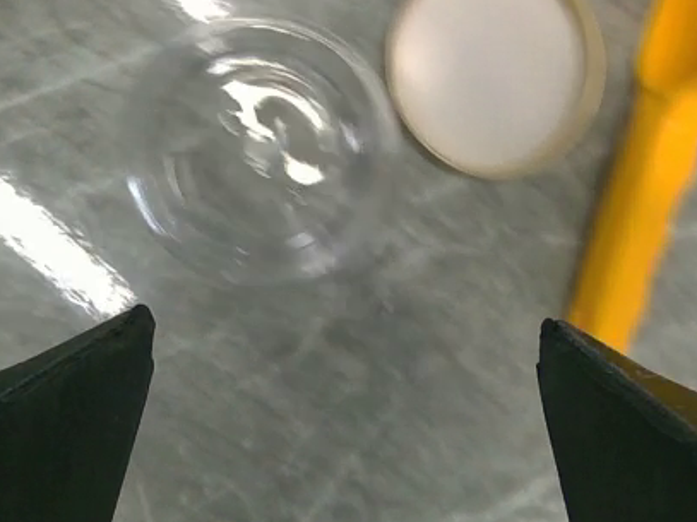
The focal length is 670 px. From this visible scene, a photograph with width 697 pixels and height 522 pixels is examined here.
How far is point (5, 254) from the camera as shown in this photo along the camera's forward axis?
24.9cm

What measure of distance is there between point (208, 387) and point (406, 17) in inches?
6.48

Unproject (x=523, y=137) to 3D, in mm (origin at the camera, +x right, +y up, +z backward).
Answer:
(71, 50, -271)

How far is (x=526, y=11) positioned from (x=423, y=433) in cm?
18.1

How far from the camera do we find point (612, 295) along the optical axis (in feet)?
0.87

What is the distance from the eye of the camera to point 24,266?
0.822 feet

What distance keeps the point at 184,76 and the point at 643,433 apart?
208 mm

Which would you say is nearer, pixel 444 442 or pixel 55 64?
pixel 55 64

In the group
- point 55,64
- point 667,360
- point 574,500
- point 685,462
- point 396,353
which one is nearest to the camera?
point 685,462

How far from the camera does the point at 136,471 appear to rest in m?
0.27

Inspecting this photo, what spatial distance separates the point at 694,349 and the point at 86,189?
0.27 meters

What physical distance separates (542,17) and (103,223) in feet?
0.62

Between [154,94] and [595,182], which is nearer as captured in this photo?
[154,94]

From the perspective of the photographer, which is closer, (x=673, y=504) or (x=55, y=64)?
(x=673, y=504)

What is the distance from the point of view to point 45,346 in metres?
0.26

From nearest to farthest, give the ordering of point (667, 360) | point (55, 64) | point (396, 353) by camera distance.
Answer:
point (55, 64) < point (396, 353) < point (667, 360)

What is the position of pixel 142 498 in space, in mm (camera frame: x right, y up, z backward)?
(-83, -96, -274)

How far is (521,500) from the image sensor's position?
30.4 cm

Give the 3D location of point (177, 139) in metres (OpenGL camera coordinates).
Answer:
(-0.064, 0.045, -0.252)

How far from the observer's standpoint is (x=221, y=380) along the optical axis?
0.888 ft

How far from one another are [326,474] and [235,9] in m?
0.19

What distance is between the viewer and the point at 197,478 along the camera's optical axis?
276mm

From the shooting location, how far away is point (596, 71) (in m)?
0.28
